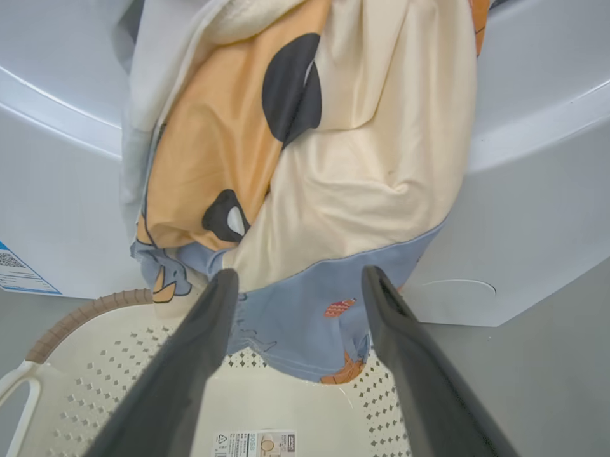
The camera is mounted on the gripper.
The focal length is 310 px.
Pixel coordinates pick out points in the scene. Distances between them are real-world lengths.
Q: how far away is point column 350, row 99 from point column 4, row 371
Answer in a sentence.
A: The direct distance between point column 4, row 371 and point column 350, row 99 works out to 431 mm.
Q: Depth estimate for point column 350, row 99, please. Answer in a sentence.
A: Relative to the camera, point column 350, row 99 sits at a depth of 117 mm.
Q: How far is point column 0, row 90 from where the picture was taken? Answer in a sentence.
A: The z-distance from the camera to point column 0, row 90 is 131 mm.
